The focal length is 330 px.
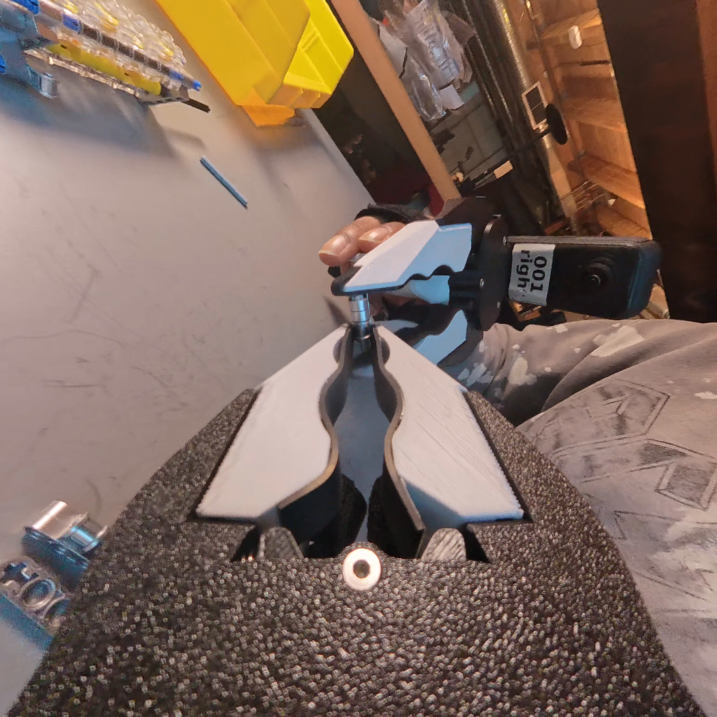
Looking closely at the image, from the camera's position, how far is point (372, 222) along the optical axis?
19.8 centimetres

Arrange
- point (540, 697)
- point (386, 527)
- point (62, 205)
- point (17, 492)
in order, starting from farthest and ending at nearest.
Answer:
1. point (386, 527)
2. point (62, 205)
3. point (17, 492)
4. point (540, 697)

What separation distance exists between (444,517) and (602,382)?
13.81 inches

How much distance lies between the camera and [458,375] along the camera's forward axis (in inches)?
15.21

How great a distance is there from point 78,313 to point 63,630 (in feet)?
0.39

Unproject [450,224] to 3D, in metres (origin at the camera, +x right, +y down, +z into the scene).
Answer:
(0.047, -0.067, 0.164)

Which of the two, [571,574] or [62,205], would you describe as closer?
[571,574]

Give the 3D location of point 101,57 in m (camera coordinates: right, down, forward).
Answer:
(-0.127, -0.149, 0.168)

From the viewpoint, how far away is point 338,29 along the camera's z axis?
415mm

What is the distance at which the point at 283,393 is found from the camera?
0.312ft

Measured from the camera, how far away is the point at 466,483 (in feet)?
0.23

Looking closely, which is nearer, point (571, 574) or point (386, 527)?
point (571, 574)

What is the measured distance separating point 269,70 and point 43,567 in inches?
14.55

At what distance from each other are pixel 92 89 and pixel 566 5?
6641 millimetres

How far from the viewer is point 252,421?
0.09 m

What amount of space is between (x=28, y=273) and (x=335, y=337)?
11.3 centimetres

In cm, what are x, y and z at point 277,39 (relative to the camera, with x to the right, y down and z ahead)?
(-6.6, -26.5, 27.7)

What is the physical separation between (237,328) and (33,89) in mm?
138

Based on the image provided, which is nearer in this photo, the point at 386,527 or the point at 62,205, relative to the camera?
the point at 62,205

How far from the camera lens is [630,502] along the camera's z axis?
0.23m

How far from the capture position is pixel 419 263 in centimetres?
14.8

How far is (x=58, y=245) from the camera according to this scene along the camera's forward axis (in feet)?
0.44

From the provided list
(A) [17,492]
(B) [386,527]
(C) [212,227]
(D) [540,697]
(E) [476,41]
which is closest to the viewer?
(D) [540,697]
